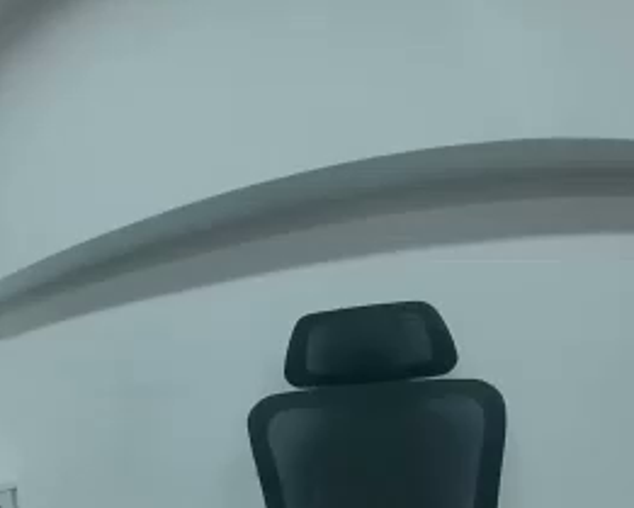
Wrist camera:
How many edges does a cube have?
Twelve edges
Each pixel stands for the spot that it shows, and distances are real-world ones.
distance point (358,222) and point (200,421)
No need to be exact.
0.61 m.
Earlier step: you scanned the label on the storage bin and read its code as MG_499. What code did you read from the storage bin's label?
The code you read was MG_499.
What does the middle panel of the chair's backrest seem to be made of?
Mesh fabric
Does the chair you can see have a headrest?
Yes, it does.
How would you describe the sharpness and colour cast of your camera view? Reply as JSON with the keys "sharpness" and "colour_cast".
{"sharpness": "slightly soft", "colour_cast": "blue-green"}
